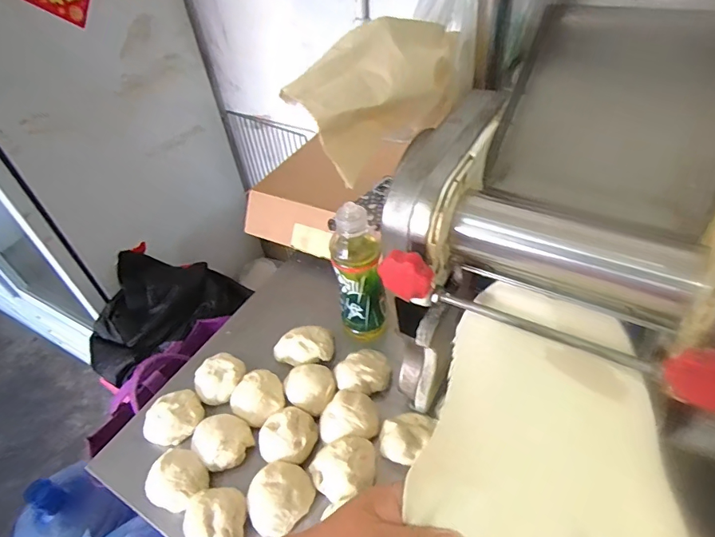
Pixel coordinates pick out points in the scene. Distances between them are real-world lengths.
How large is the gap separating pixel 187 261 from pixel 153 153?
30.5cm

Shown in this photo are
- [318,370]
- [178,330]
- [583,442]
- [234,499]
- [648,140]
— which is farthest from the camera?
[178,330]

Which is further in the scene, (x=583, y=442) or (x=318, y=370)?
(x=318, y=370)

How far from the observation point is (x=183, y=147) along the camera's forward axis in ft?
4.112

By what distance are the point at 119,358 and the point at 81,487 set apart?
27.3 cm

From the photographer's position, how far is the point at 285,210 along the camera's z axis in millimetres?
918

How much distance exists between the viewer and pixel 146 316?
1.051 metres

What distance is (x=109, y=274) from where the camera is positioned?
4.547 feet

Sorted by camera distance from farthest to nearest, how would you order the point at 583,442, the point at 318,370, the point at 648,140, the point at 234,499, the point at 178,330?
the point at 178,330
the point at 318,370
the point at 234,499
the point at 648,140
the point at 583,442

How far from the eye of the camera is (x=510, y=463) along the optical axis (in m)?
0.331

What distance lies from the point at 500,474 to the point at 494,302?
15.3cm

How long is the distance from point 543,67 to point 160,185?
3.663 ft

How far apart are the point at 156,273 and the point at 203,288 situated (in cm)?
11.9

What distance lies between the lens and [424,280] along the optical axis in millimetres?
358

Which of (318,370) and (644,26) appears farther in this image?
(318,370)

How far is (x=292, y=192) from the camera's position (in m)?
0.925

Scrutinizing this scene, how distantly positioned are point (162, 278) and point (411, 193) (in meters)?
0.893

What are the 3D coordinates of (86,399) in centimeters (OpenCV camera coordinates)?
(-90.6, 43.9, 152.9)

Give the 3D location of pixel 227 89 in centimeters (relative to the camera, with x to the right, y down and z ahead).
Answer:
(-35.1, -48.0, 123.2)

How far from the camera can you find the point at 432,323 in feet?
1.584

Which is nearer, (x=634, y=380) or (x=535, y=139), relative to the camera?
(x=634, y=380)

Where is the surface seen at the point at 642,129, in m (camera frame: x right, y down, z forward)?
(0.258, -0.125, 0.413)

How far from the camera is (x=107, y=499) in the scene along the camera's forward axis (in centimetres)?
98.5
